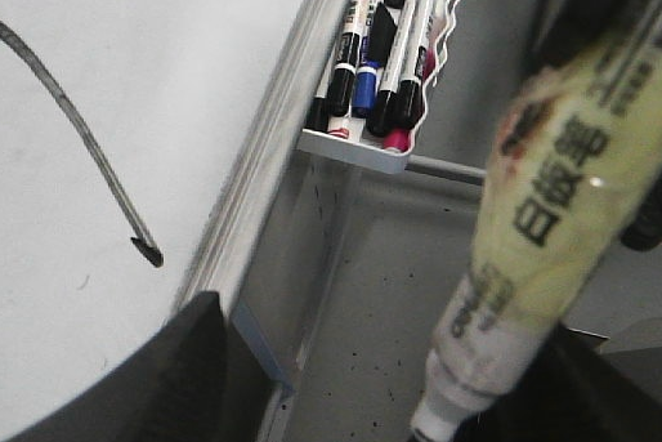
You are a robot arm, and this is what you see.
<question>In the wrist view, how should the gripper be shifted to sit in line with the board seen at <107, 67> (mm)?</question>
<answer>left: 80 mm and up: 27 mm</answer>
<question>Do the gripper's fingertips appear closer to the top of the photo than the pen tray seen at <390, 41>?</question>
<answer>no</answer>
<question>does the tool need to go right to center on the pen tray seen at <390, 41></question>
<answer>yes</answer>
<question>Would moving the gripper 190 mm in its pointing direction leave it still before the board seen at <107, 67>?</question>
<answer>no</answer>
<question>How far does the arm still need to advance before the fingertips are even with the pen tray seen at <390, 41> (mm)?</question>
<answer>382 mm</answer>
